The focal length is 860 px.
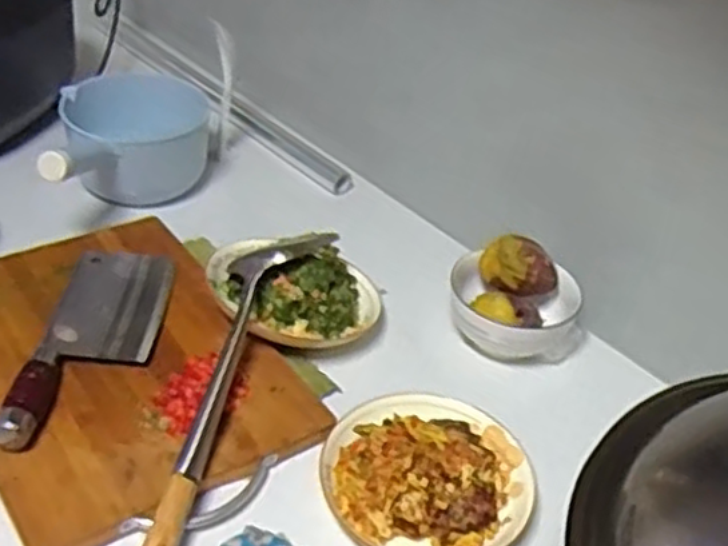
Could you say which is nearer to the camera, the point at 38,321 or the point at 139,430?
the point at 139,430

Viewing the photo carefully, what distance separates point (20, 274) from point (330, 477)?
390mm

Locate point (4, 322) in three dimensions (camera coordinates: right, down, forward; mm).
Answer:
(-331, 46, 798)

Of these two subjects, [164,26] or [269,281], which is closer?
[269,281]

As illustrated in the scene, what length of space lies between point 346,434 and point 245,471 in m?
0.087

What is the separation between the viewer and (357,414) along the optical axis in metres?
0.728

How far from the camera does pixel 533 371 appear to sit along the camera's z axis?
84.3 centimetres

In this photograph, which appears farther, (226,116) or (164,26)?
(164,26)

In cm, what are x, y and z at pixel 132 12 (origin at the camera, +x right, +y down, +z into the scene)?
(-38.5, -43.3, 144.9)

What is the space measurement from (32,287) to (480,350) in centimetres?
44.1

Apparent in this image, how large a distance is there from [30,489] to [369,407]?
0.276 meters

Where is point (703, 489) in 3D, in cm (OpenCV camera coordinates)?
(19.9, 12.7, 50.4)

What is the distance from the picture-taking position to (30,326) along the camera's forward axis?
2.626 ft

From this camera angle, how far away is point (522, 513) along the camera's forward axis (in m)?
0.684

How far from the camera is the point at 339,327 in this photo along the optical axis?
2.692 feet

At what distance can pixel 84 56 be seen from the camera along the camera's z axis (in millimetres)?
1240

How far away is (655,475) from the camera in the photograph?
0.513 meters

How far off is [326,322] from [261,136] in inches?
14.87

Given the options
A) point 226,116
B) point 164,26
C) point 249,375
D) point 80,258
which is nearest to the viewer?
point 249,375

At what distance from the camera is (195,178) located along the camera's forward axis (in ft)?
3.424

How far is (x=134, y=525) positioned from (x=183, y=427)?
3.81 inches

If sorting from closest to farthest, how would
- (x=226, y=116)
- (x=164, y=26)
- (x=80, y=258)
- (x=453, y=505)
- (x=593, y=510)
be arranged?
(x=593, y=510) < (x=453, y=505) < (x=80, y=258) < (x=226, y=116) < (x=164, y=26)

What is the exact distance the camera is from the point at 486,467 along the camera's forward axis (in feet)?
2.243
